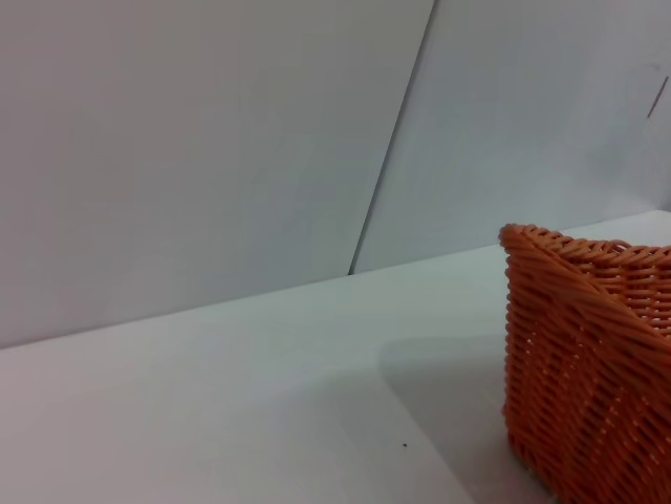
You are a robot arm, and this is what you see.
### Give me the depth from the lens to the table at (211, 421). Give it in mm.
265

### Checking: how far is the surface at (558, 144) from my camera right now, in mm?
538

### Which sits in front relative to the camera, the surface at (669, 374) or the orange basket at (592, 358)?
surface at (669, 374)

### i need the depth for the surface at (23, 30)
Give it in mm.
218

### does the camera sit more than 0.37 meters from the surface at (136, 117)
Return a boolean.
false

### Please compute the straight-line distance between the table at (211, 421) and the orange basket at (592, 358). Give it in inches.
5.9

